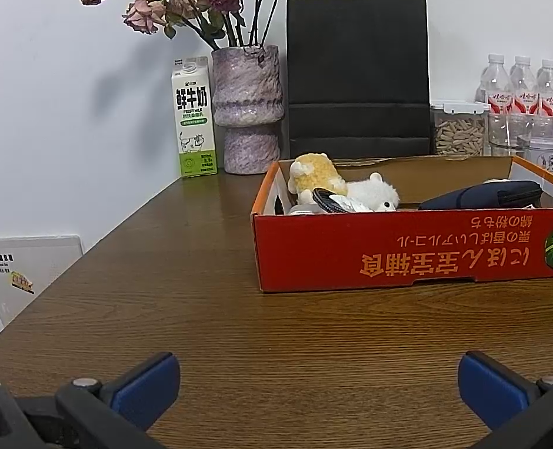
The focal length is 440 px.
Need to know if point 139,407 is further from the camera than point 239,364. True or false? False.
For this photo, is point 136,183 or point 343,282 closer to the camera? Point 343,282.
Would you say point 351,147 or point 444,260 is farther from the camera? Point 351,147.
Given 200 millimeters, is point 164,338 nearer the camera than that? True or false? False.
